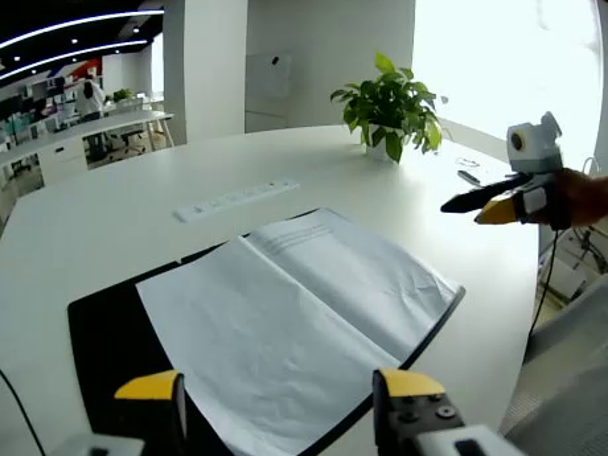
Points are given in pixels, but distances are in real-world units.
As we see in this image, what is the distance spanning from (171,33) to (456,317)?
323.6 cm

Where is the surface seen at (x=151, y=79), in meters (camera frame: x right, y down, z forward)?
(-3.596, -3.714, 5.359)

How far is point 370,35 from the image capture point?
2223 millimetres

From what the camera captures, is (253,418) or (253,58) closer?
(253,418)

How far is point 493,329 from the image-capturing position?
1.000 ft

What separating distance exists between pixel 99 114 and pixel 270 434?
4746mm

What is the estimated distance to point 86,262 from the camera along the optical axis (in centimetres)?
35.4

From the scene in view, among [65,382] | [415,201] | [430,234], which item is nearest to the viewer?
[65,382]

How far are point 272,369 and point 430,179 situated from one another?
31.56 inches

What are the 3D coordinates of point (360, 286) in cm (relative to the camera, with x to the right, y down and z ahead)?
(7.4, 7.5, 35.5)

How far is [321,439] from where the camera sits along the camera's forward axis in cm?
18.9

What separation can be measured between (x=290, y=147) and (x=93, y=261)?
2.593 ft

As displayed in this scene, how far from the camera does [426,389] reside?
0.266 feet

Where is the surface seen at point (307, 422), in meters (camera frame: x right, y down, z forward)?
(0.007, 0.168, 0.200)

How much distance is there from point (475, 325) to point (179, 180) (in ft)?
2.319

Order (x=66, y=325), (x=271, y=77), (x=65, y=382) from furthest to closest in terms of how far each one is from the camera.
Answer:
(x=271, y=77) > (x=66, y=325) > (x=65, y=382)

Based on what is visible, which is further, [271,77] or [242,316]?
[271,77]

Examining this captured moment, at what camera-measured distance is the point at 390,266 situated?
0.398m

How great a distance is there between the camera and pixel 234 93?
2.748m

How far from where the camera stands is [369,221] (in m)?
0.537

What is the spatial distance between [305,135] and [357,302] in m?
1.034

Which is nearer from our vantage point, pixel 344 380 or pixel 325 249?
pixel 344 380

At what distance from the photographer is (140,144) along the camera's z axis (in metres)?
3.496
